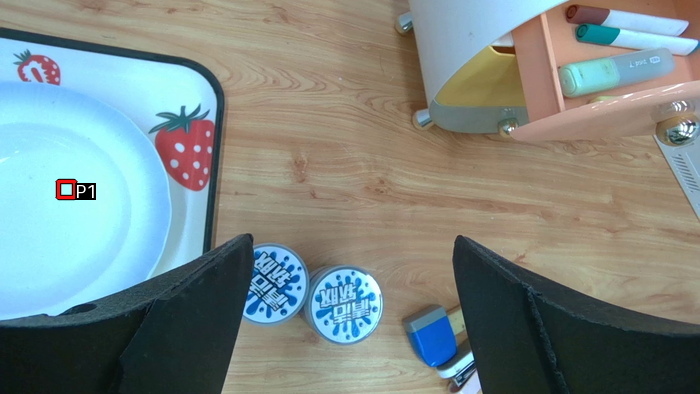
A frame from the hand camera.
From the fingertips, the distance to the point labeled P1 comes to 11.3 inches.
